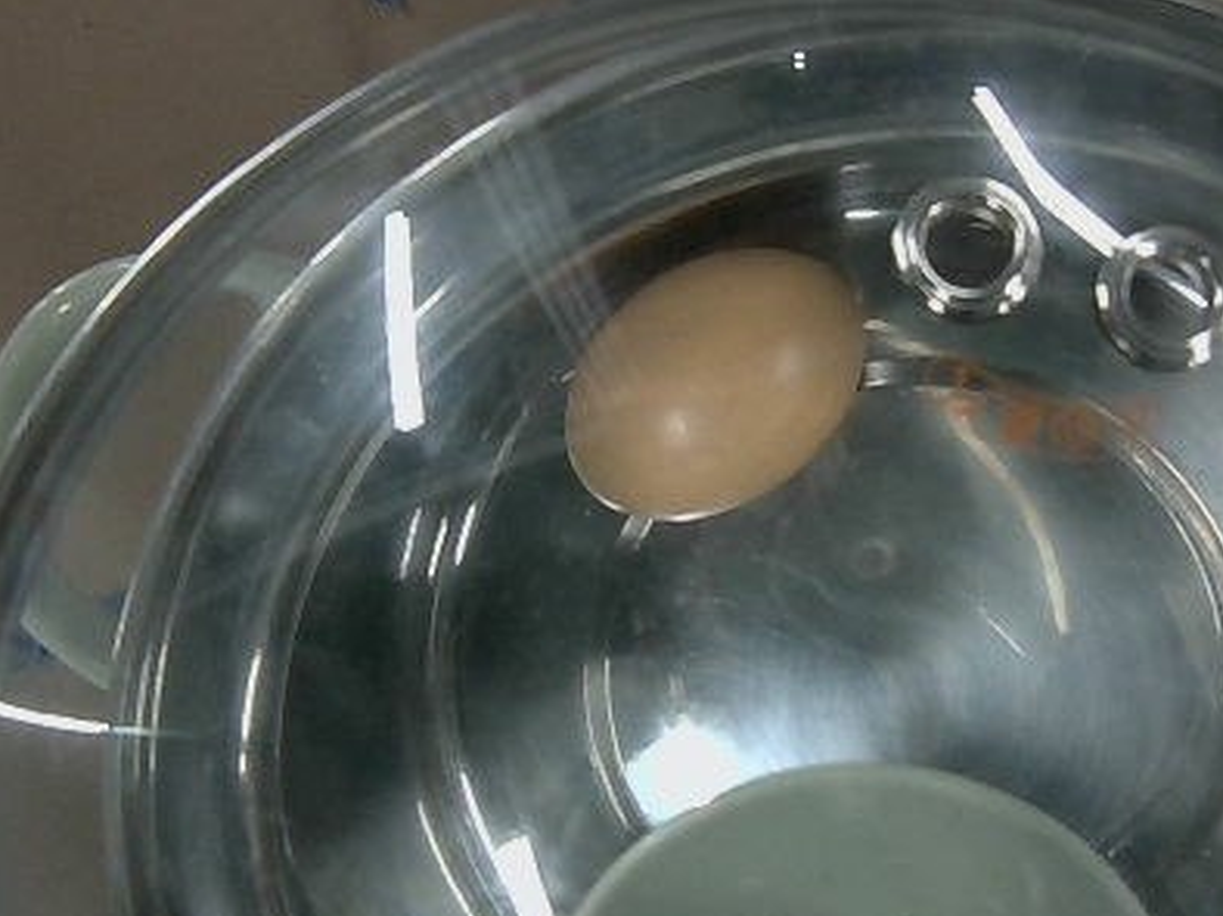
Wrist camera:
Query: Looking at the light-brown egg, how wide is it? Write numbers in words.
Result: five centimetres
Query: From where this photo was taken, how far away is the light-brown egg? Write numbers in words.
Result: twenty-five centimetres
